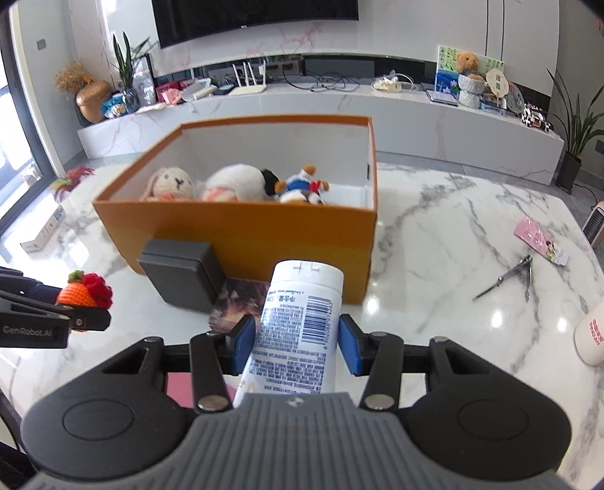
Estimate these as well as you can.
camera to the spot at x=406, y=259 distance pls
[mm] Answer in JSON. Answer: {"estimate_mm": 308}
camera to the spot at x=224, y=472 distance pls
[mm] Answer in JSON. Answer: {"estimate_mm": 36}
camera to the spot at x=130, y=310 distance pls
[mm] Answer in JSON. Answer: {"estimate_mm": 285}
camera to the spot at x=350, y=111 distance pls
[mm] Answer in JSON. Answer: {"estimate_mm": 1236}
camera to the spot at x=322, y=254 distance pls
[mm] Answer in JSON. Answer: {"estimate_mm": 229}
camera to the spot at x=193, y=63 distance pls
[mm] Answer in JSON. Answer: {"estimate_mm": 1410}
